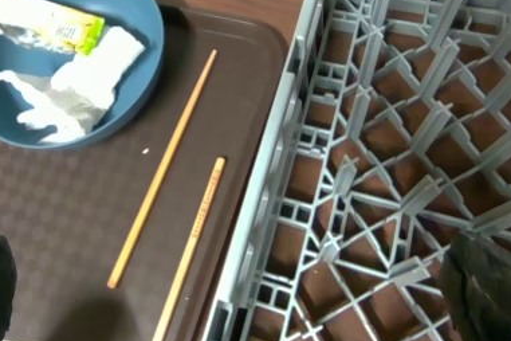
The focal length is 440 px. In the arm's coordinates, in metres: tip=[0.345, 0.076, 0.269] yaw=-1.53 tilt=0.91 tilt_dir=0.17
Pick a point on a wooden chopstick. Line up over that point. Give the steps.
Wooden chopstick: pixel (125, 254)
Going straight down, the gripper lands at: (279, 315)
Offset right in the image ≈ -0.128 m
Offset up in the image ≈ 0.047 m
Image right, in the arm's axes = (cos(yaw), sin(yaw)) = (cos(-1.53), sin(-1.53)) = (0.041, -0.999)
Image up, in the arm's axes = (-sin(yaw), cos(yaw)) = (0.999, 0.041)
Move = offset right × image right + offset up × image up = -0.128 × (0.041, -0.999) + 0.047 × (0.999, 0.041) = (0.042, 0.130) m
Goal = tip + move = (0.345, 0.076) + (0.042, 0.130) = (0.387, 0.206) m
Distance to move = √(0.042² + 0.130²) = 0.137 m
Lined up before the move (within 0.02 m)? 0.137 ≥ 0.02, so no
